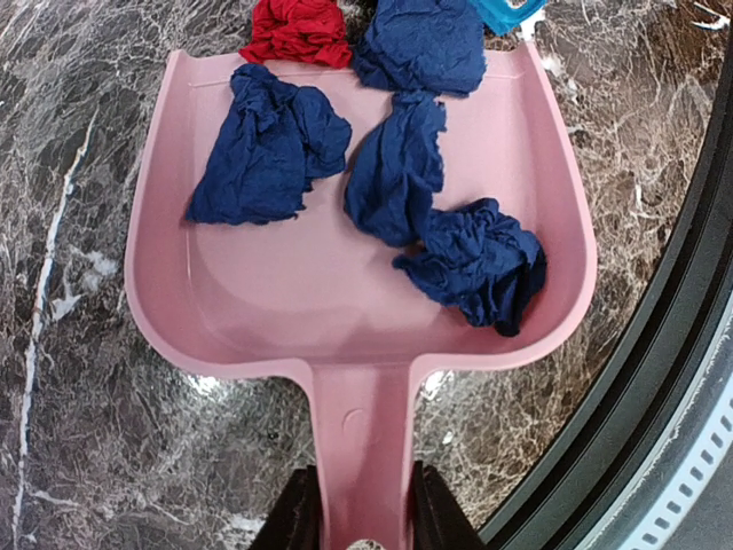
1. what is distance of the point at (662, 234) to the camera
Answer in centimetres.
14.0 cm.
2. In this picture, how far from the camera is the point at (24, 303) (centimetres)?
13.6 cm.
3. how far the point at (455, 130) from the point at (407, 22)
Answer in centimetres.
4.3 cm.
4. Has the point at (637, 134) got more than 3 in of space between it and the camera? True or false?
True.
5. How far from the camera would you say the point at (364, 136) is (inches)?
5.2 in.
